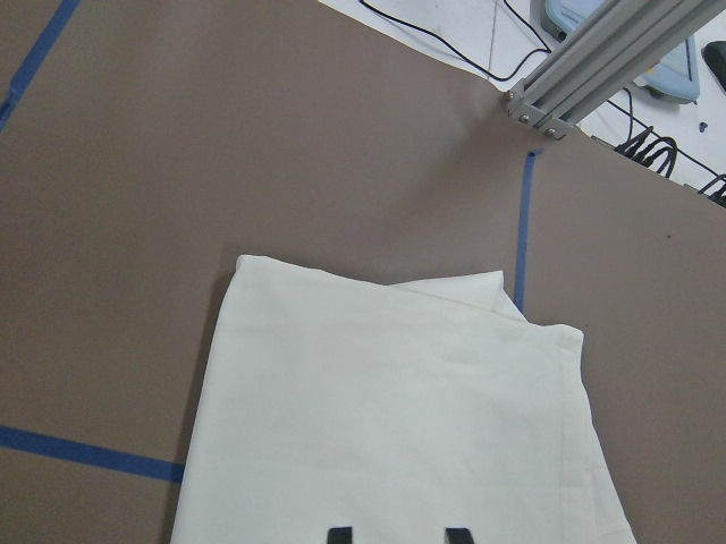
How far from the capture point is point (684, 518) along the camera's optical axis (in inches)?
17.35

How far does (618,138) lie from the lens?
746 mm

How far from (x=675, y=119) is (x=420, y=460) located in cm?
76.6

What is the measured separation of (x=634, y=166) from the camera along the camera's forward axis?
1.895 feet

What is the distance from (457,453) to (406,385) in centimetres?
6.0

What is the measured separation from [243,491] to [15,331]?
0.157m

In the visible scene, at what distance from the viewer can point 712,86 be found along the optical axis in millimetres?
933

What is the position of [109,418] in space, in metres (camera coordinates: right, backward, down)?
(-0.143, -0.297, 0.081)

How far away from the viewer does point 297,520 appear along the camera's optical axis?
1.040 ft

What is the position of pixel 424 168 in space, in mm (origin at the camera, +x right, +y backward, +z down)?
(53, -455, -92)

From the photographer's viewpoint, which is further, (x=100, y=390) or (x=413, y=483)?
(x=413, y=483)

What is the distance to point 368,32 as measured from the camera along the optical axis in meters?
0.482

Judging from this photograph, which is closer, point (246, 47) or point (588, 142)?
point (246, 47)

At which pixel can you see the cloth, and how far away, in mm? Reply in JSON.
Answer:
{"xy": [397, 431], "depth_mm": 363}

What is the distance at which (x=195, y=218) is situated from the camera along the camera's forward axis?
35.8 centimetres

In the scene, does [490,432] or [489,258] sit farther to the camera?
[489,258]

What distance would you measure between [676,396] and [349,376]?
0.325 meters

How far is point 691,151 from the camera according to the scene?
0.831m
